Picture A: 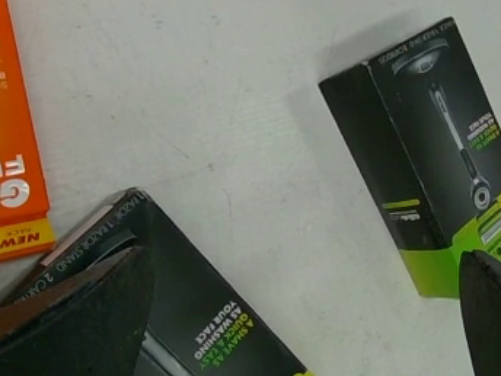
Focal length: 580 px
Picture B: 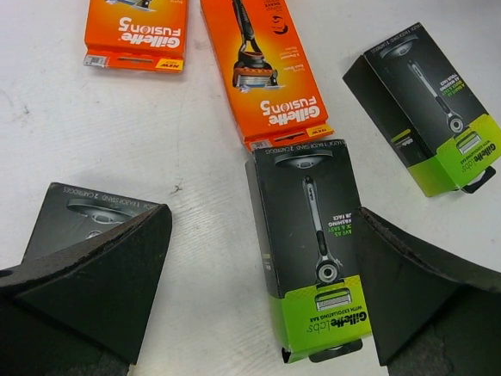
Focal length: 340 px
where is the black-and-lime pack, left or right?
right

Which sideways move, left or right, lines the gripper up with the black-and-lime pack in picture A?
right

